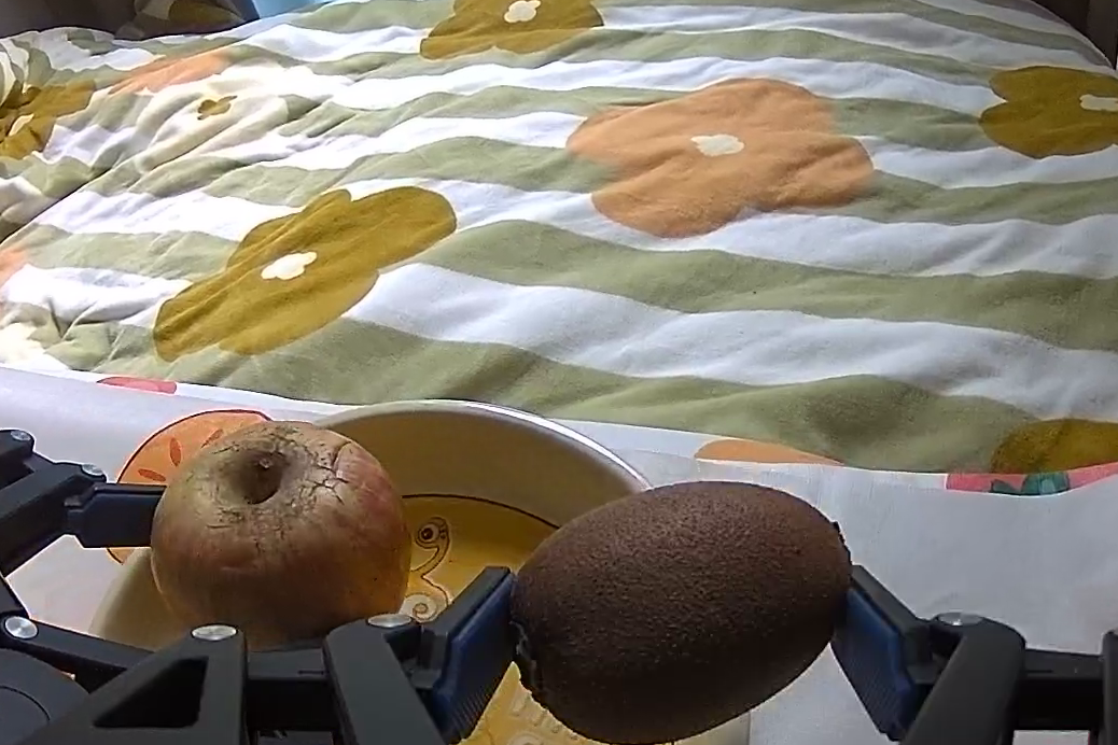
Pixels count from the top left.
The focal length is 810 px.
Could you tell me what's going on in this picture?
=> Two robotic grippers hold an apple and a kiwi near a round yellow-and-cream dish, in front of a striped, flowery bedspread.
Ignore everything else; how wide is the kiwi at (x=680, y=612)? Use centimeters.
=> Probably around 5.6 cm.
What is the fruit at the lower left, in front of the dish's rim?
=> It's an apple.
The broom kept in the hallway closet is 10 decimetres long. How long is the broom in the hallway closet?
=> The broom is 10 decimetres long.
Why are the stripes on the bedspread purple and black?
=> They aren't; the stripes are green and white.
